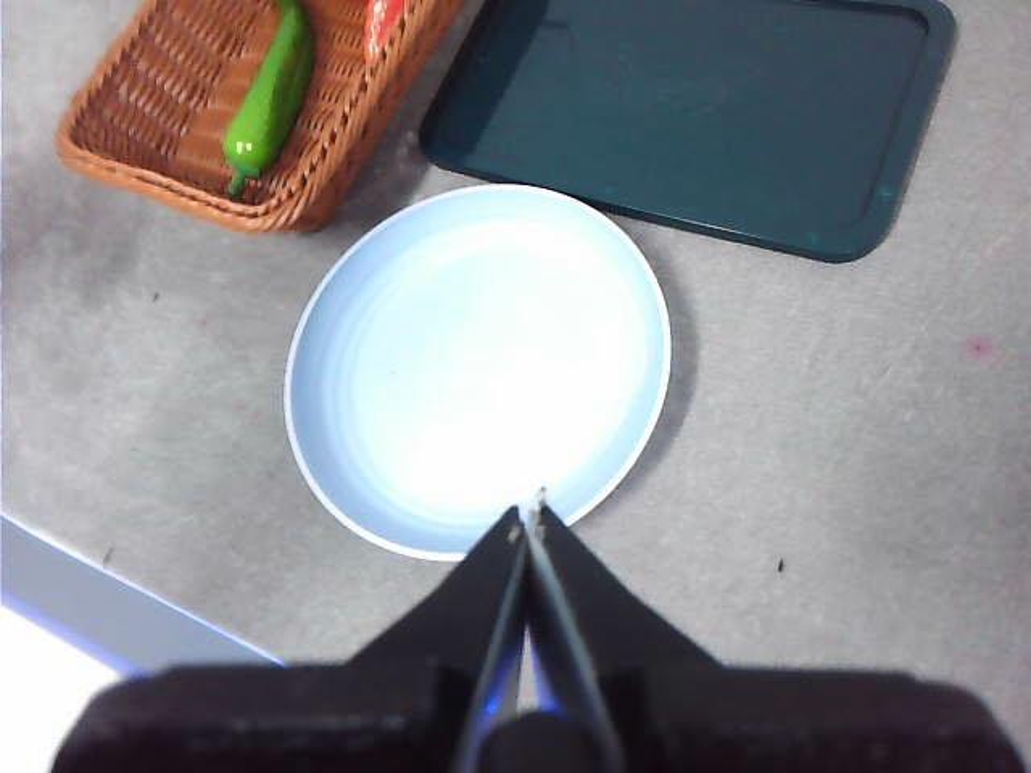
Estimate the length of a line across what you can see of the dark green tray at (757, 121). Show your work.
True size ≈ 27.1 cm
Edges: (422, 130), (922, 130)
Size in the image = 922 - 422 = 500 px
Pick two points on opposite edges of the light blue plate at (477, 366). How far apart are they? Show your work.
True size ≈ 19.6 cm
Edges: (289, 427), (664, 308)
Size in the image = √((664 - 289)² + (427 - 308)²) = 393 px
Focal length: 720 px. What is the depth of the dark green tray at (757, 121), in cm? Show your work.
Depth = focal length × true size / size in the image = 720 × 27.1 / 500 = 39.0 cm
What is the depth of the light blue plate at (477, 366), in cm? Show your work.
Depth = focal length × true size / size in the image = 720 × 19.6 / 393 = 35.9 cm
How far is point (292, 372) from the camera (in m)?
0.378
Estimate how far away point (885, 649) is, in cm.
29.4
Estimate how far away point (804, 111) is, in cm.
38.2
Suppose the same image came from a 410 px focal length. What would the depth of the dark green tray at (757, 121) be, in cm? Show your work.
Depth = focal length × true size / size in the image = 410 × 27.1 / 500 = 22.2 cm
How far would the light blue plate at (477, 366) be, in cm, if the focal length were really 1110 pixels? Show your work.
Depth = focal length × true size / size in the image = 1110 × 19.6 / 393 = 55.4 cm
